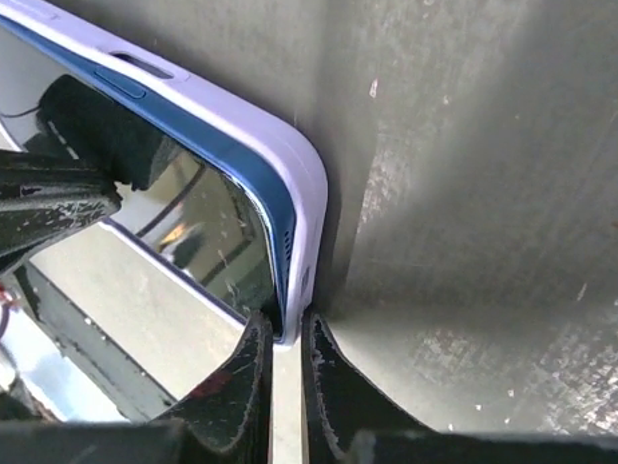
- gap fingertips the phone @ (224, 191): 4.7 centimeters.
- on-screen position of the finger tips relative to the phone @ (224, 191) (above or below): Below.
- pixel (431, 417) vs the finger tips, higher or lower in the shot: Lower.
